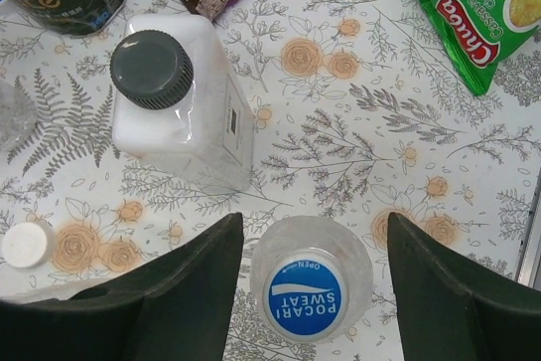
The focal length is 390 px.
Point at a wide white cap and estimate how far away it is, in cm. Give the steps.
Pixel: (30, 242)
Opposite edges: (27, 222), (29, 266)
Size in pixels = √((29 - 27)² + (266 - 222)²) = 44 px
Actual size ≈ 3.8 cm
Distance = focal length · actual size / size in pixels = 390 · 3.8 / 44 = 33.7 cm
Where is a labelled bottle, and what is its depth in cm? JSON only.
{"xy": [182, 117], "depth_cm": 18.9}
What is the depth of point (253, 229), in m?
0.34
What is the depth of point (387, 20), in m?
0.38
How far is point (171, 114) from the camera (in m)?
0.19
